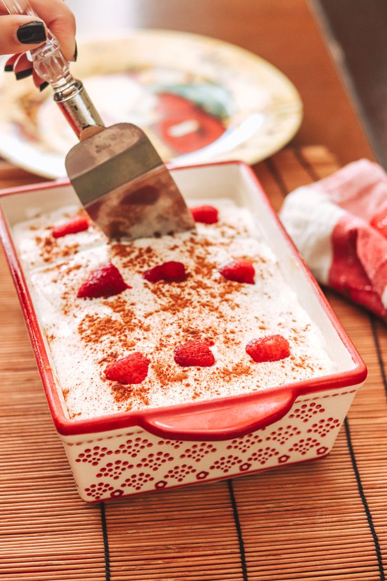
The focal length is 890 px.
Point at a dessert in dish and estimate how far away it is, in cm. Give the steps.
Location: (164, 313)
Opposite edges: (32, 292), (323, 338)
Size in pixels = sqrt((323 - 32)^2 + (338 - 292)^2) = 295 px
Actual size ≈ 18.7 cm
Depth = focal length * actual size / size in pixels = 890 * 18.7 / 295 = 56.4 cm
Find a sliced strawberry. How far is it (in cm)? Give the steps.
Location: (102, 283)
Opposite edges: (77, 294), (121, 276)
Size in pixels = sqrt((121 - 77)^2 + (294 - 276)^2) = 48 px
Actual size ≈ 3.1 cm
Depth = focal length * actual size / size in pixels = 890 * 3.1 / 48 = 57.5 cm
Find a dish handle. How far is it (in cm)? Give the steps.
Location: (220, 417)
Opposite edges: (144, 428), (291, 405)
Size in pixels = sqrt((291 - 144)^2 + (428 - 405)^2) = 149 px
Actual size ≈ 8.1 cm
Depth = focal length * actual size / size in pixels = 890 * 8.1 / 149 = 48.4 cm
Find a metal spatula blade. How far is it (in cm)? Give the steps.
Location: (126, 185)
Opposite edges: (83, 140), (174, 232)
Size in pixels = sqrt((174 - 83)^2 + (232 - 140)^2) = 129 px
Actual size ≈ 8.5 cm
Depth = focal length * actual size / size in pixels = 890 * 8.5 / 129 = 58.6 cm
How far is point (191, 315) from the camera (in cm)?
56.1
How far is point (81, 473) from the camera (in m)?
0.500
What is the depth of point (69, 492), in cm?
54.0
